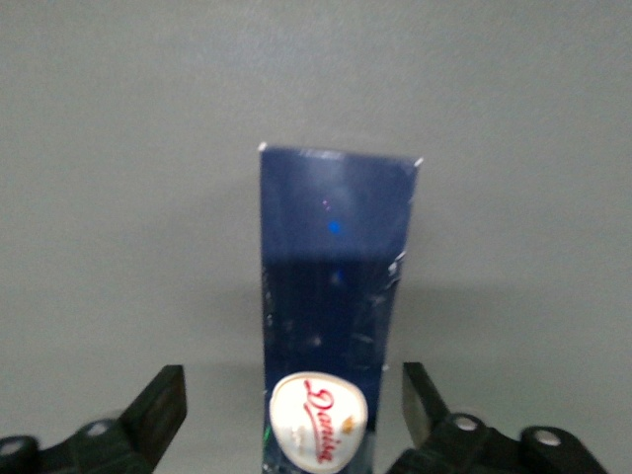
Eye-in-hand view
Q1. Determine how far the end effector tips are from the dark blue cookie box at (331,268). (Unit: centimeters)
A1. 6.1 cm

